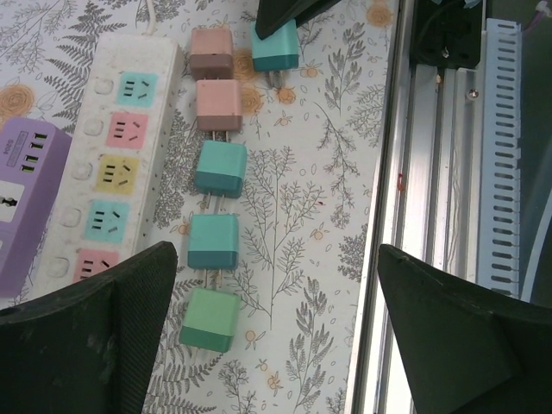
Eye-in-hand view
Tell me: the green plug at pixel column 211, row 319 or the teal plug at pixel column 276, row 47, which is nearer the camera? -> The green plug is closest.
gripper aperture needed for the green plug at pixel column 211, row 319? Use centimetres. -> About 4.1 centimetres across.
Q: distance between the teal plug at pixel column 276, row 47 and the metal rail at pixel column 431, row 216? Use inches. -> Straight line: 8.5 inches.
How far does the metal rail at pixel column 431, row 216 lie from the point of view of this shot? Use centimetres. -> About 31.9 centimetres.
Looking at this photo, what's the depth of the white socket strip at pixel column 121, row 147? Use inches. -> Roughly 11.8 inches from the viewpoint.
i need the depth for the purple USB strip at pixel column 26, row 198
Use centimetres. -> Maybe 28.8 centimetres.
